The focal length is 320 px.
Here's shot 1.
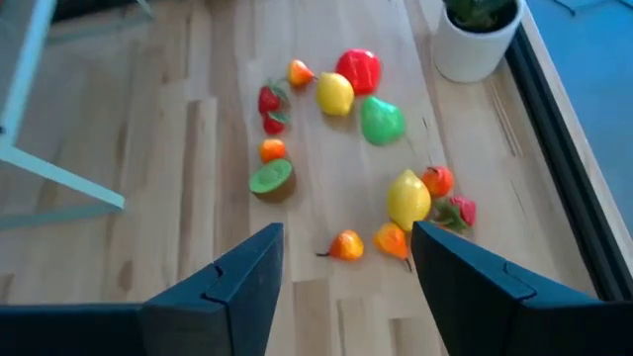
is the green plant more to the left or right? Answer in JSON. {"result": "right"}
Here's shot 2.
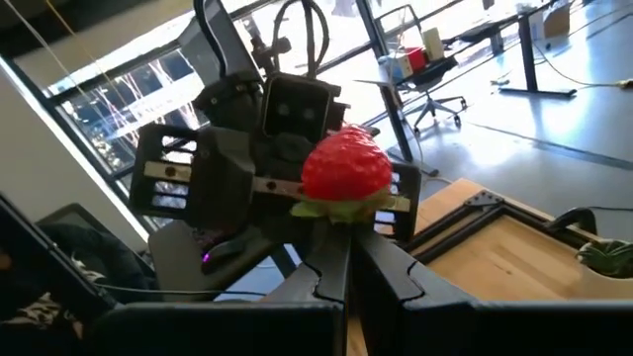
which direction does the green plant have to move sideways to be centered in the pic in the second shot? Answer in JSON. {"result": "left"}
